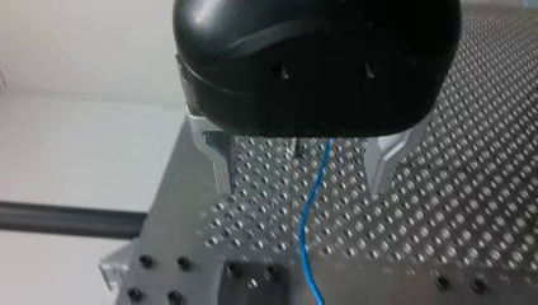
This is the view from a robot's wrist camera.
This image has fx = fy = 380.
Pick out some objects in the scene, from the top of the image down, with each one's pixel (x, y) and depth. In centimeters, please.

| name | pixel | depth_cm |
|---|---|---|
| black metal tube | [48, 219] | 37.9 |
| black bolt | [145, 261] | 31.5 |
| black bolt | [183, 263] | 31.7 |
| black bolt | [232, 270] | 30.9 |
| black bolt | [272, 273] | 30.7 |
| black bolt | [442, 284] | 31.6 |
| black bolt | [478, 286] | 31.9 |

